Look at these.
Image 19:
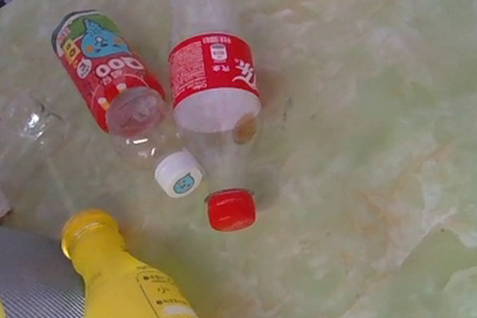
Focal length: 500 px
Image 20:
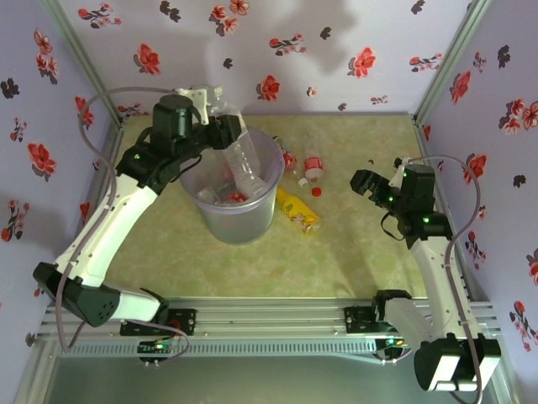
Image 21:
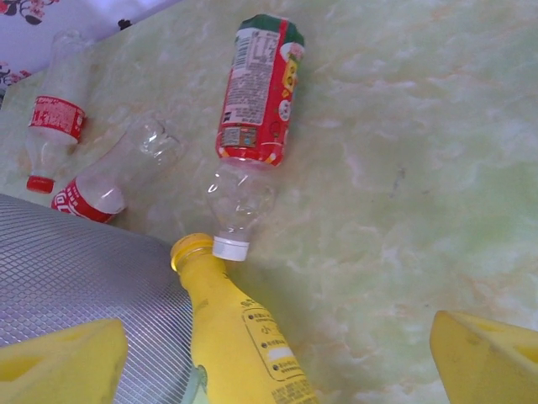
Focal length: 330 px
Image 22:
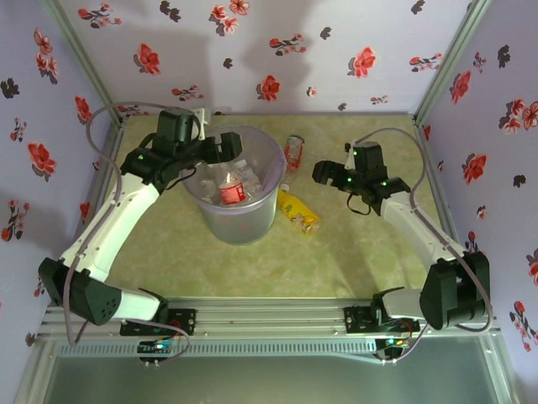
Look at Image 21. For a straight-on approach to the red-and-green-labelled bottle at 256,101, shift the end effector 0.014 meters to the left and 0.035 meters up.
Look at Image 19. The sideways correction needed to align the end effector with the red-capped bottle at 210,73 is 0.024 meters to the left.
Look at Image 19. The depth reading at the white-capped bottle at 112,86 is 0.385 meters.
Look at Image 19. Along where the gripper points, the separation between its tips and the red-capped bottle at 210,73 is 0.247 meters.
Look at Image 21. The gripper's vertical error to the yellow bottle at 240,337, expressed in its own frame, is 0.103 meters down.
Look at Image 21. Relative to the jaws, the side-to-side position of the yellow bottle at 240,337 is 0.023 meters to the left.
